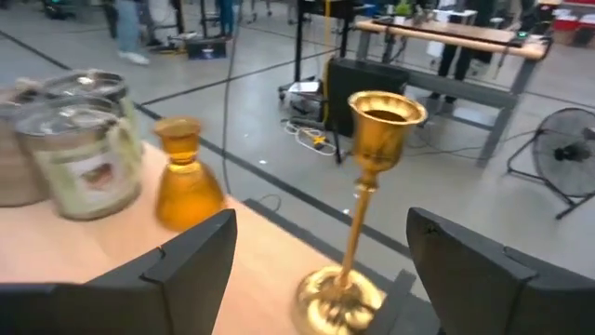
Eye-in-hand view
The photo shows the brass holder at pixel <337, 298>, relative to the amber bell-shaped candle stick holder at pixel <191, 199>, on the right.
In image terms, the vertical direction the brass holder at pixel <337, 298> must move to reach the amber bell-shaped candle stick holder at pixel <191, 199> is up.
